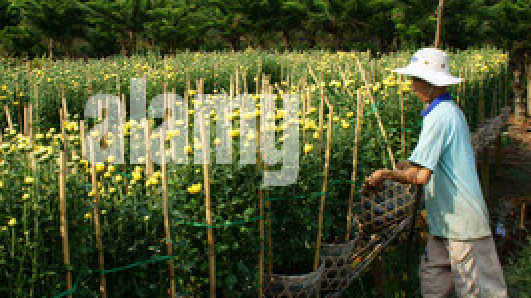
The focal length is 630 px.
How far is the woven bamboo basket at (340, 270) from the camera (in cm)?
314.6
